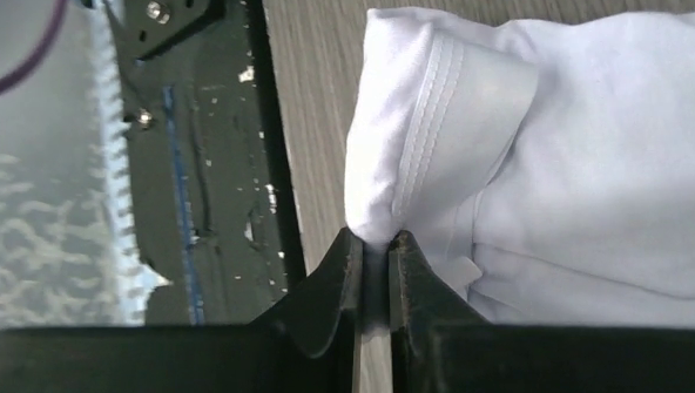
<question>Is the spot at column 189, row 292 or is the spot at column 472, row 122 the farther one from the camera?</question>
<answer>spot at column 189, row 292</answer>
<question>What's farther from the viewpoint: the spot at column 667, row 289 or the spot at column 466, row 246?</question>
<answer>spot at column 466, row 246</answer>
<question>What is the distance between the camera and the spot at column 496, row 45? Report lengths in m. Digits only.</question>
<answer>0.143</answer>
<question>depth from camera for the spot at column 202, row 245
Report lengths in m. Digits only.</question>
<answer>0.246</answer>
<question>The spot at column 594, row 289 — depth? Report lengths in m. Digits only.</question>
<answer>0.129</answer>
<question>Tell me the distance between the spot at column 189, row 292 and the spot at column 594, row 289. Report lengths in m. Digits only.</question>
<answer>0.183</answer>
